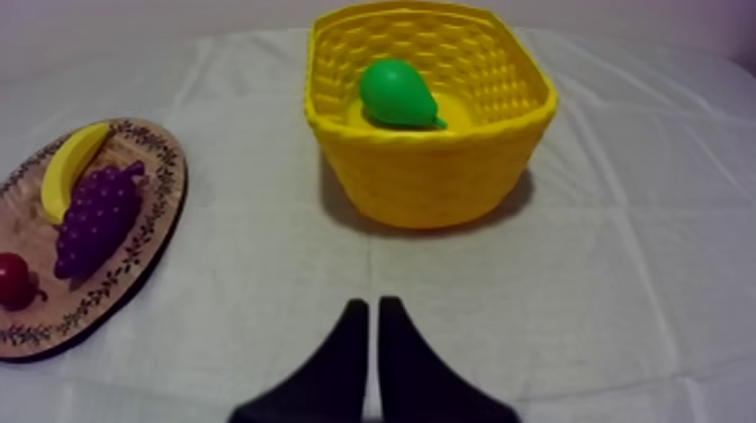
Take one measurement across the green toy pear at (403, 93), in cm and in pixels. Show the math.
Actual size ≈ 6.9 cm
Opposite edges: (360, 92), (431, 94)
Size in the image = √((431 − 360)² + (94 − 92)²) = 71 px
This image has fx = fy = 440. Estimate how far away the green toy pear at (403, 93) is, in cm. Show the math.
Depth = focal length × actual size ÷ size in the image = 440 × 6.9 ÷ 71 = 42.8 cm
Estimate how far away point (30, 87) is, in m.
0.547
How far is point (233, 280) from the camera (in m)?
0.307
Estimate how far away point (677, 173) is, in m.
0.386
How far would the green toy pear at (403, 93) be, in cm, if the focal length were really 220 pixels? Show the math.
Depth = focal length × actual size ÷ size in the image = 220 × 6.9 ÷ 71 = 21.4 cm
